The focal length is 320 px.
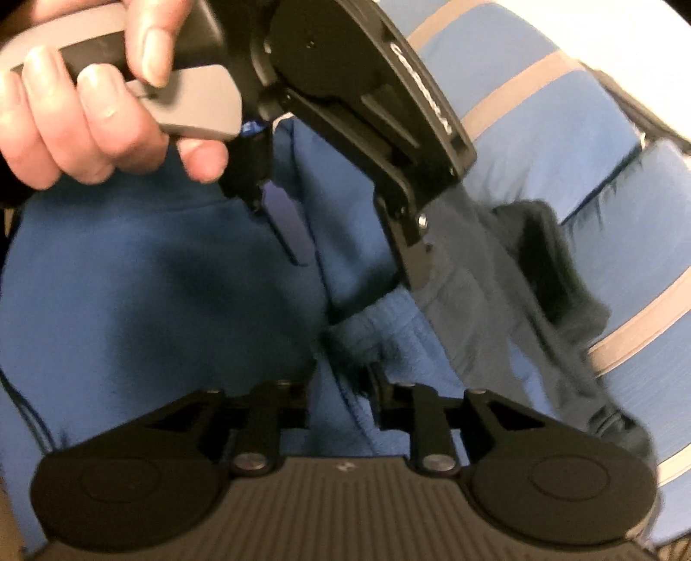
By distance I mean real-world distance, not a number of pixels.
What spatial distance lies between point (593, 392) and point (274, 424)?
1.240 feet

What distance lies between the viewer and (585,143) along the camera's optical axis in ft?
1.036

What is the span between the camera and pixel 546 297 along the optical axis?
295 millimetres

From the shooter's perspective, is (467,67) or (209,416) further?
(467,67)

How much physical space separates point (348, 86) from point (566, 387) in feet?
1.137

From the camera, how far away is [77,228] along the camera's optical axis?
0.144 metres

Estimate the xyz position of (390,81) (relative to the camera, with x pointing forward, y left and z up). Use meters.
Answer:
(0.074, -0.013, 0.058)

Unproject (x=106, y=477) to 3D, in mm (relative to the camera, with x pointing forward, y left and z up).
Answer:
(41, 45, -35)

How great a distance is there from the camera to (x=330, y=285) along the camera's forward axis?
20.9 centimetres

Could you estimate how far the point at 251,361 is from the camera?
162mm

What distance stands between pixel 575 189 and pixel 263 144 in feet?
1.354

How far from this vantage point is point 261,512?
0.137 ft

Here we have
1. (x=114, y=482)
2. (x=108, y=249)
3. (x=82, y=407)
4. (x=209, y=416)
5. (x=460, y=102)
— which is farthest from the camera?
(x=460, y=102)

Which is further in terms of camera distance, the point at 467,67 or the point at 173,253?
the point at 467,67

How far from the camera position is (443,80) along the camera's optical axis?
0.417 m

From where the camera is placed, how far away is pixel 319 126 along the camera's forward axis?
0.101 m

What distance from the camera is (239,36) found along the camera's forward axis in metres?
0.075

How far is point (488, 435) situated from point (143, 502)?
0.073 meters

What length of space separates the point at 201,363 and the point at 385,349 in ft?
0.312

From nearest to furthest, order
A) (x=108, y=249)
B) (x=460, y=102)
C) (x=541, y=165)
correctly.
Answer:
(x=108, y=249) < (x=541, y=165) < (x=460, y=102)

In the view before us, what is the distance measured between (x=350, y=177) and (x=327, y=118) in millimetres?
171

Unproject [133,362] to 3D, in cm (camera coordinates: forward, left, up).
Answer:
(12.8, 10.1, -3.5)

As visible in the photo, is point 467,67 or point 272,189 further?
point 467,67
